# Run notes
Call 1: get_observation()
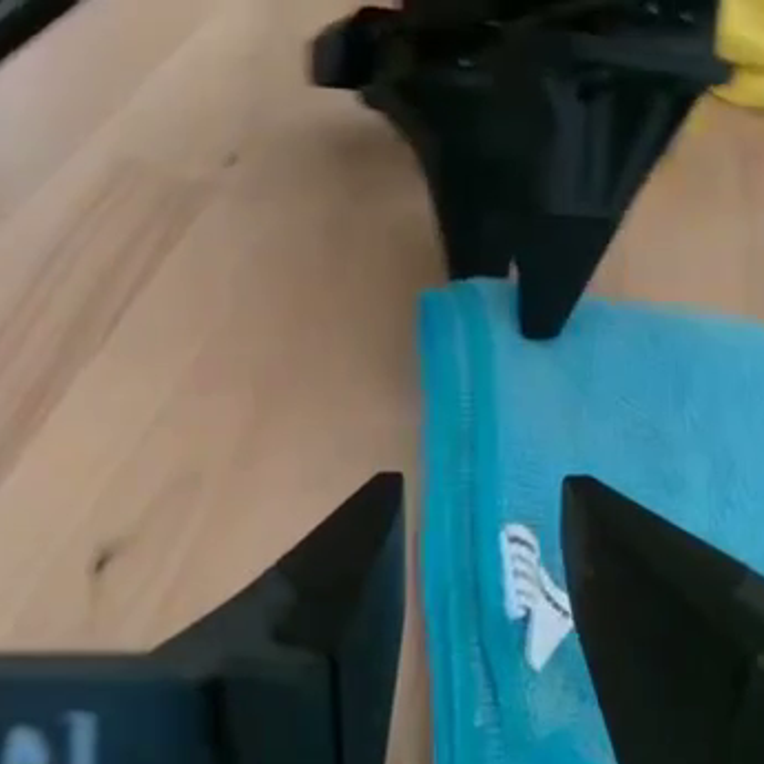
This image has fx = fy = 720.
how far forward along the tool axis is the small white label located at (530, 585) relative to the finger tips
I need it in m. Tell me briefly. Still 0.048 m.
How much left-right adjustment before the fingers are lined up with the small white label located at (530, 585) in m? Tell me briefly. Close to 0.020 m to the right.
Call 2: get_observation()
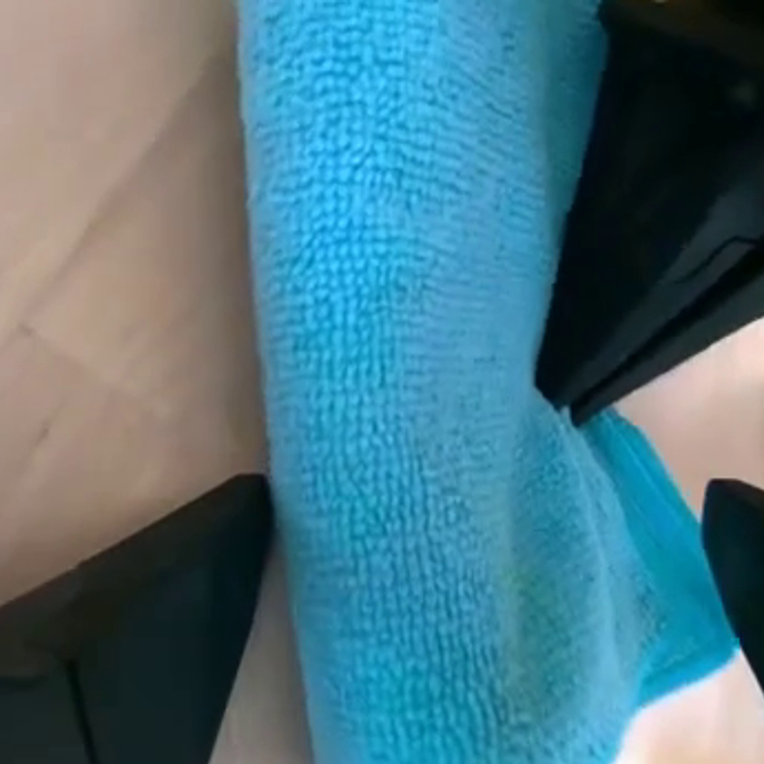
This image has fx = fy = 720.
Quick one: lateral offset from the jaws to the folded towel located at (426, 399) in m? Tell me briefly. 0.007 m to the left.
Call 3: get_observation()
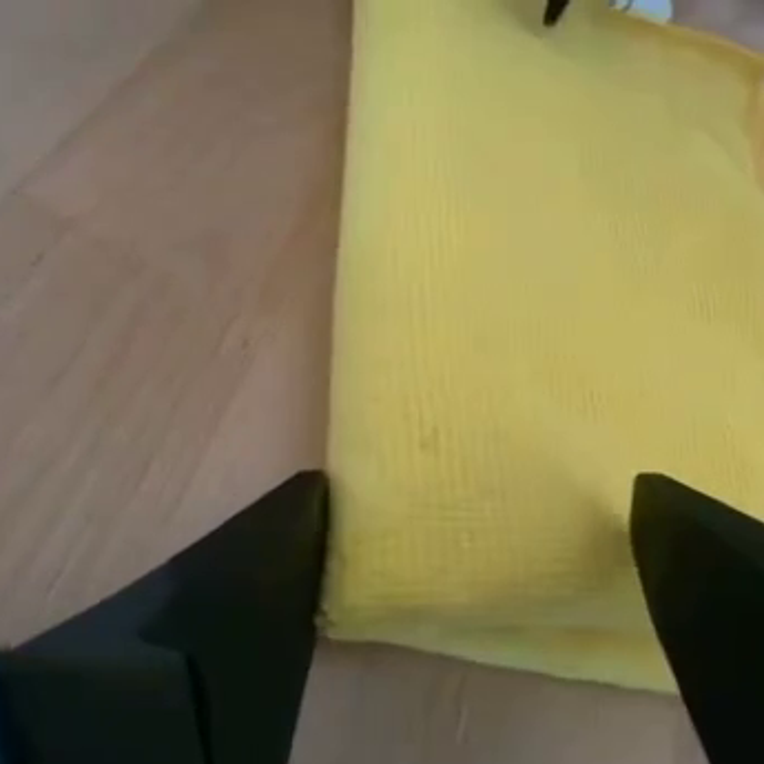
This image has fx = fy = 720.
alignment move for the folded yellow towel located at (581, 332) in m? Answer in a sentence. Move the gripper 0.025 m to the right and 0.017 m up.
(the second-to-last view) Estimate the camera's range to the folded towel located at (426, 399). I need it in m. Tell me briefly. Roughly 0.100 m.
